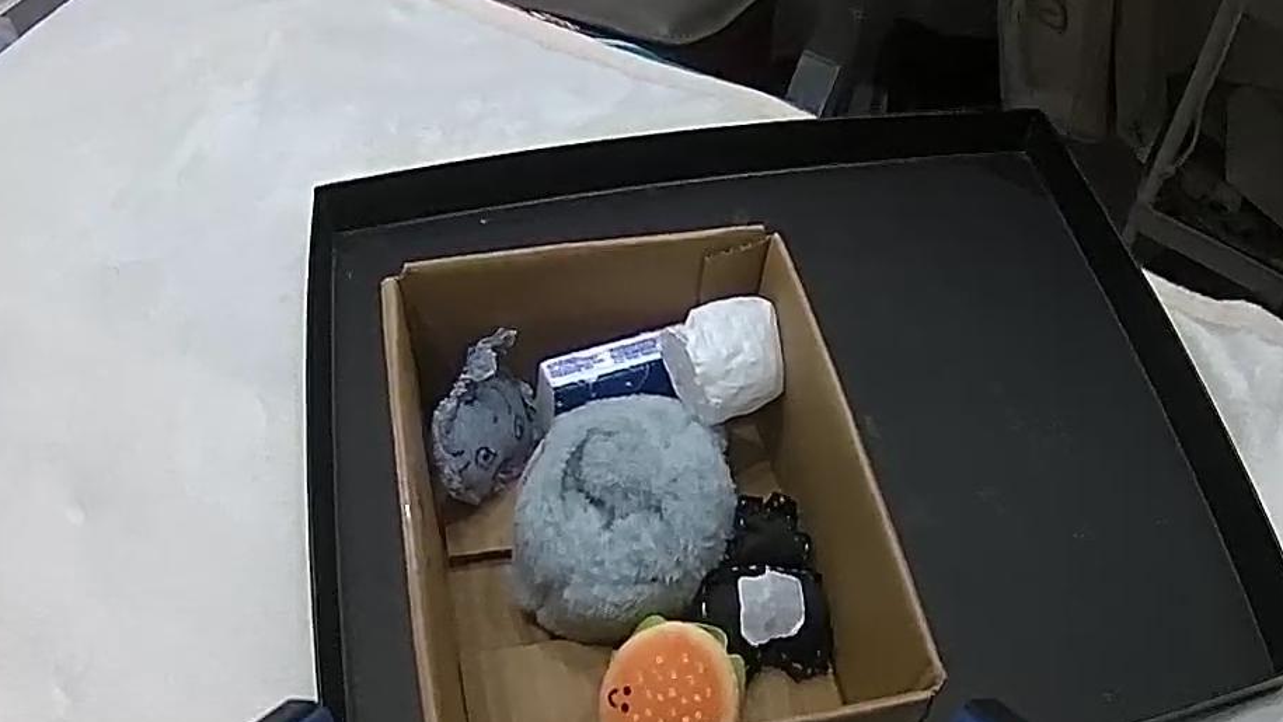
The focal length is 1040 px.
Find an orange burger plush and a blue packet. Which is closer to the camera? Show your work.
Orange burger plush: at (669, 687), depth ≈ 35.0 cm
Blue packet: at (610, 375), depth ≈ 41.0 cm
Compare the depths: 35.0 < 41.0
Closer to the camera: orange burger plush
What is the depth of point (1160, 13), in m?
0.72
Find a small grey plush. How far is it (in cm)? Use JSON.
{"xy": [484, 428], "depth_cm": 41.1}
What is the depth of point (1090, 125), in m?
0.80
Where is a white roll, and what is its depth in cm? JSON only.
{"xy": [729, 358], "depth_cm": 38.9}
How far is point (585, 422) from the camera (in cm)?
38.0
